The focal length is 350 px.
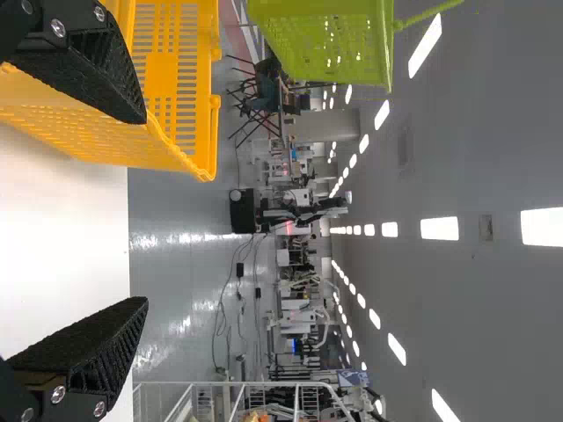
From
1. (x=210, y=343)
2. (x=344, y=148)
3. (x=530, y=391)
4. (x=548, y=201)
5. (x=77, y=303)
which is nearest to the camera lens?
(x=77, y=303)

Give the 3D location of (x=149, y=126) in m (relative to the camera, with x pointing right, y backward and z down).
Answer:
(-0.121, -0.308, -0.074)

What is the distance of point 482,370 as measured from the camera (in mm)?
3511

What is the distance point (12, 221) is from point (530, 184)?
3.152 m

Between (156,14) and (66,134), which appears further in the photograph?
(156,14)

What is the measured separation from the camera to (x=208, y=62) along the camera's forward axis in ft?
1.741

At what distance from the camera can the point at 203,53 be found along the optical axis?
53.2 centimetres

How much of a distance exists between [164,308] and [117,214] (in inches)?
79.17

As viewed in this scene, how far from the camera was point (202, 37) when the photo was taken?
0.536 m

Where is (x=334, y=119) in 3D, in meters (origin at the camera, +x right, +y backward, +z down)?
(1.011, -7.112, -1.850)

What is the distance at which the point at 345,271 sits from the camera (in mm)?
8902

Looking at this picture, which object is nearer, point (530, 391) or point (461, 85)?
point (530, 391)

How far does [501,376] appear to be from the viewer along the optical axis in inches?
124.65

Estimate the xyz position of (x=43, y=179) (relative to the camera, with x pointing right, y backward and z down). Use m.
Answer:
(-0.304, -0.432, -0.037)

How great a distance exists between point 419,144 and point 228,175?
2.752 m

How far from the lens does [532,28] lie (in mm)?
2541

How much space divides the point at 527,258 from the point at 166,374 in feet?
9.381

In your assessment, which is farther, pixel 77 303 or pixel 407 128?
pixel 407 128

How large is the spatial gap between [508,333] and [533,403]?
54.0 centimetres

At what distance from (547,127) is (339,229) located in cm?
630.5

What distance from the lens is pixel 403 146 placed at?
568.1 cm

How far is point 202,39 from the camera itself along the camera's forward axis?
535mm

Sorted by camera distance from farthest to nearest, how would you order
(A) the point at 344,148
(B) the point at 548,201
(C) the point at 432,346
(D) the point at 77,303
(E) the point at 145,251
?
(A) the point at 344,148 → (C) the point at 432,346 → (B) the point at 548,201 → (E) the point at 145,251 → (D) the point at 77,303
